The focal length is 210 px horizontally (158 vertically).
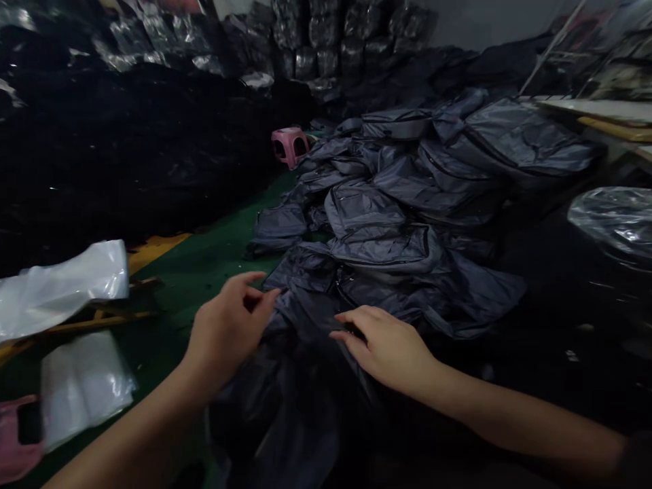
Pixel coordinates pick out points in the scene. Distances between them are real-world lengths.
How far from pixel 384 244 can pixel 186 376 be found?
0.904 meters

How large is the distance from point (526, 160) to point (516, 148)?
7.2 cm

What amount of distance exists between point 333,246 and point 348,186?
0.470m

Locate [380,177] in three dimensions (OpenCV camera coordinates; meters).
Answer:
(0.289, -0.464, 1.132)

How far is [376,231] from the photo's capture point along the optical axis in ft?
3.320

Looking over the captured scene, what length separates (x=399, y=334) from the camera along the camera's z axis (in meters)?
0.223

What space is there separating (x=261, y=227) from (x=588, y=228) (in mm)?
1389

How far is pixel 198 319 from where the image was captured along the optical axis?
0.700 ft

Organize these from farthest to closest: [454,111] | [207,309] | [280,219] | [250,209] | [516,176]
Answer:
[250,209] > [280,219] > [454,111] > [516,176] > [207,309]

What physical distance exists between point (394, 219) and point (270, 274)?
71.5cm

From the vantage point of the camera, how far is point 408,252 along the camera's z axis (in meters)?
0.888

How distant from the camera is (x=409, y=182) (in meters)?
1.065

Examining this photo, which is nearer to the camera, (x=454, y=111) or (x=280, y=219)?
(x=454, y=111)

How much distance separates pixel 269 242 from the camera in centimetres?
129.3

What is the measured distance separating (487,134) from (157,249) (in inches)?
77.11

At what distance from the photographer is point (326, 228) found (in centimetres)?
137.4

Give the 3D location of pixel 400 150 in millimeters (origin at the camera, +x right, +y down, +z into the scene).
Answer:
(385, -644, 1120)

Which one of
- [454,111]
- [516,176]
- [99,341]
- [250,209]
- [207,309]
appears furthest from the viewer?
[250,209]

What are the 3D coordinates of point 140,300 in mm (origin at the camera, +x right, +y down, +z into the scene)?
(-960, 383, 1110)

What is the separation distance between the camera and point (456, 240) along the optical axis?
944 mm

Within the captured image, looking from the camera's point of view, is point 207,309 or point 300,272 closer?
point 207,309

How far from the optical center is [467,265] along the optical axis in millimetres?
849

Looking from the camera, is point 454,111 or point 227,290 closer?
point 227,290
